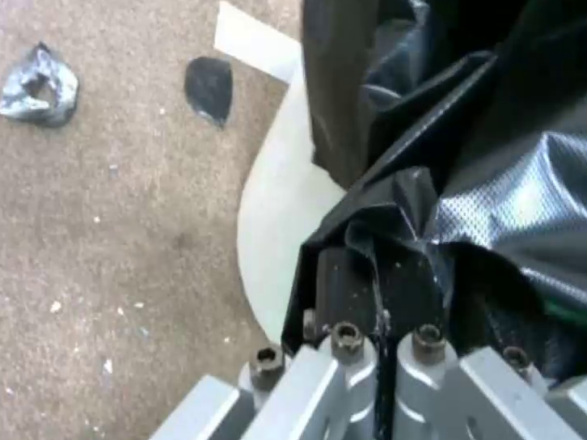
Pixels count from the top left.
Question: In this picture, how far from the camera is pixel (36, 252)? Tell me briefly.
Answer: Pixel (36, 252) has a depth from the camera of 13 inches.

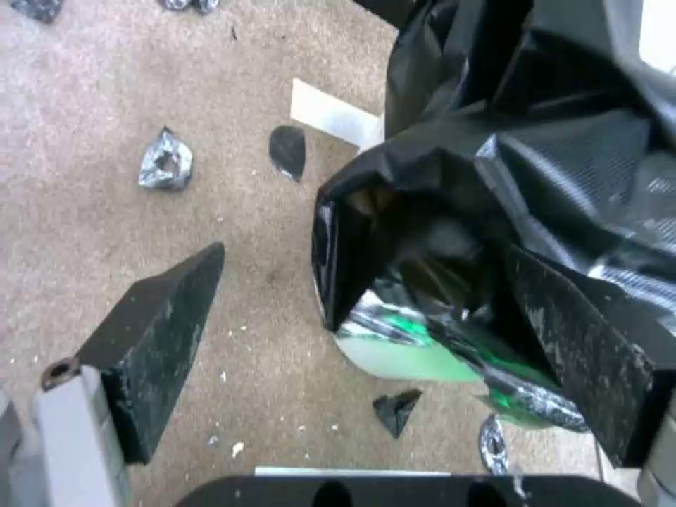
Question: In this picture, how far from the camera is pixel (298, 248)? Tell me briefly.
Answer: Pixel (298, 248) has a depth from the camera of 17 inches.

